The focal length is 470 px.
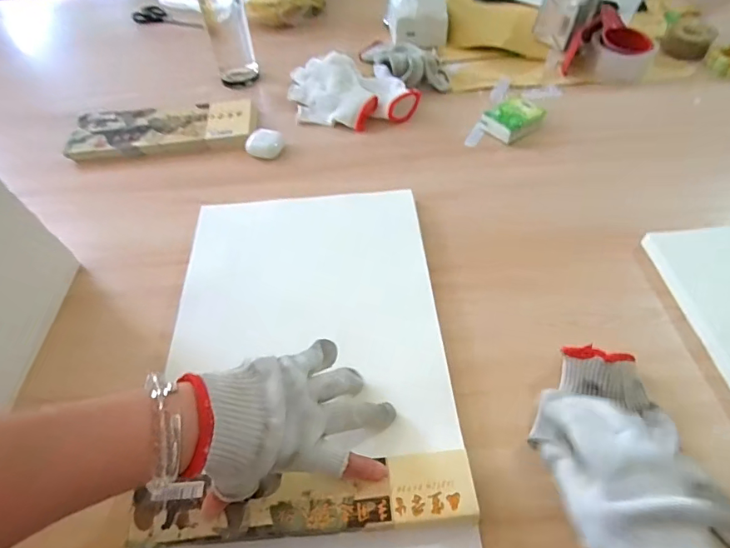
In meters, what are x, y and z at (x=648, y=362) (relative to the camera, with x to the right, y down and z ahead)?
(0.269, 0.084, 0.450)

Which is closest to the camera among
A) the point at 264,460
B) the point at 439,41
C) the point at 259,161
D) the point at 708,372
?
the point at 264,460

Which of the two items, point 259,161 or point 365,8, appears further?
point 365,8

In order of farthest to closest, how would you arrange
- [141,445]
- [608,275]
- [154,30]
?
1. [154,30]
2. [608,275]
3. [141,445]

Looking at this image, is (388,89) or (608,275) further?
(388,89)

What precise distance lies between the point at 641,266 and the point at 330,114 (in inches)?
17.98

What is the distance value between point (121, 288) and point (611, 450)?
0.487 m

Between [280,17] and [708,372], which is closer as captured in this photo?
[708,372]

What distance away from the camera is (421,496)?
0.360m

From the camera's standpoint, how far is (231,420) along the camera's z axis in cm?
29.3

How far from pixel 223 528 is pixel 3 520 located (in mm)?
166

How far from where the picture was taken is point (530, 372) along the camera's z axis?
0.435 m

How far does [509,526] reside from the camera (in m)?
0.362

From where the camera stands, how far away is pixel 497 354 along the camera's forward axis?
1.485 feet

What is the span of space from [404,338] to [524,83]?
520 mm

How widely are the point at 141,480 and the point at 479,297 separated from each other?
357 millimetres

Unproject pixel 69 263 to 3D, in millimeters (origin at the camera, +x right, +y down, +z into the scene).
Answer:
(-333, -12, 532)

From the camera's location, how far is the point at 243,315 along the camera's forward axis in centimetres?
48.3

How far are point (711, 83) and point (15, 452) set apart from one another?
36.98 inches

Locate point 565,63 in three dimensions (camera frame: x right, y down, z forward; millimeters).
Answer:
(324, -339, 764)

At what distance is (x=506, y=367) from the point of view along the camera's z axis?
442 mm

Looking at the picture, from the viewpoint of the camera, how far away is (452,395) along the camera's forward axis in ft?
1.364

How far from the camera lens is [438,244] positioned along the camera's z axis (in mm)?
557
